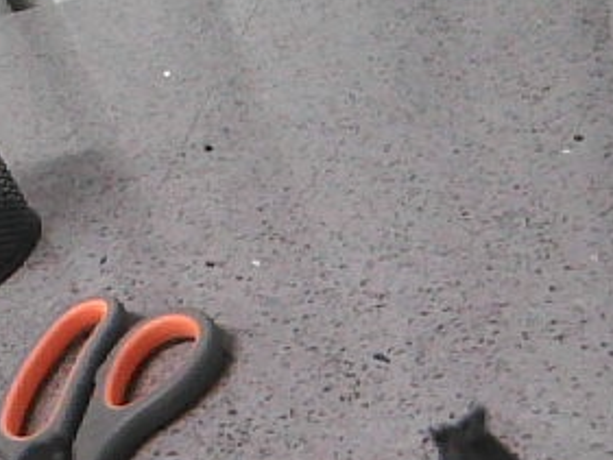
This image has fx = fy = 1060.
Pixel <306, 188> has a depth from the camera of 16.9 in.
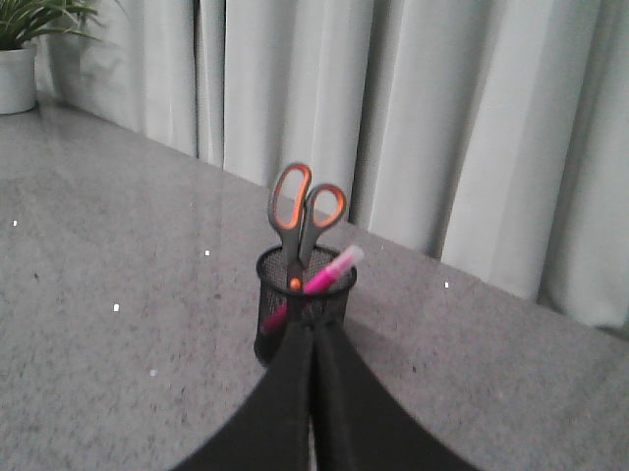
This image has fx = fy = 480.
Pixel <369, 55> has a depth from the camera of 26.2 in.
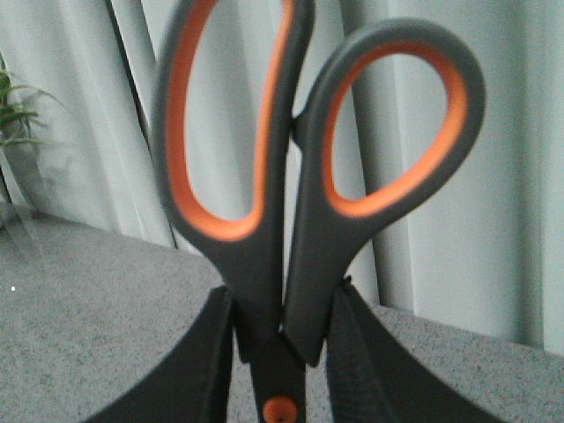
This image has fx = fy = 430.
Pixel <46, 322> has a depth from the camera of 20.8 in.
